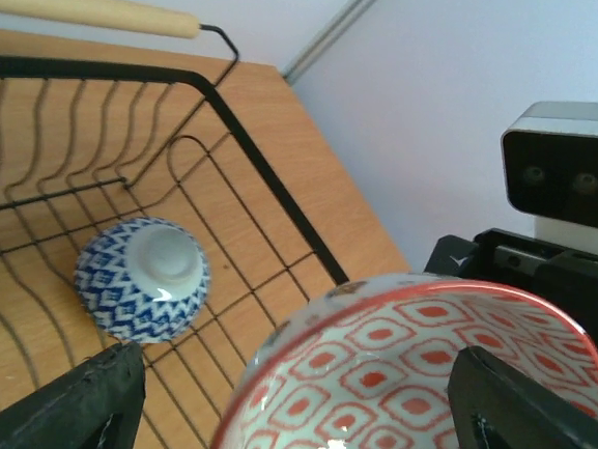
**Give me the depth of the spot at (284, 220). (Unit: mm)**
604 mm

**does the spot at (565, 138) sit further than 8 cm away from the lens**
yep

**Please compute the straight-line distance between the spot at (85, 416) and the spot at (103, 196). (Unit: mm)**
379 mm

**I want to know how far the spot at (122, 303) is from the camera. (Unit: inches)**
12.2 in

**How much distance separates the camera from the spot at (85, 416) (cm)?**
7.0 cm

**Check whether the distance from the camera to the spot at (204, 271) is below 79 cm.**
yep

